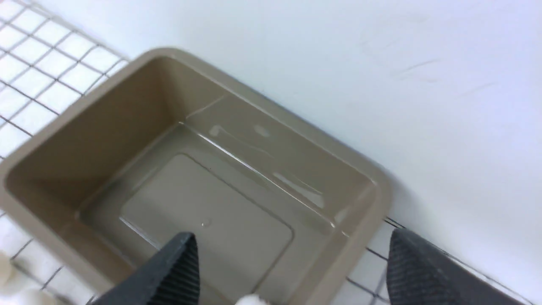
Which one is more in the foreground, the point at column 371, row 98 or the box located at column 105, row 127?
the point at column 371, row 98
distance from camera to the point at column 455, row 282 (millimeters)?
84 millimeters
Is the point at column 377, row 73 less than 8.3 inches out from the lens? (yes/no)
no
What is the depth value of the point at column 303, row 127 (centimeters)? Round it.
37 centimeters
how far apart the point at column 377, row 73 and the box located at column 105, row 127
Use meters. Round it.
0.28 meters
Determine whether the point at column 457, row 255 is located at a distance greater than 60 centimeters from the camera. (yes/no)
no
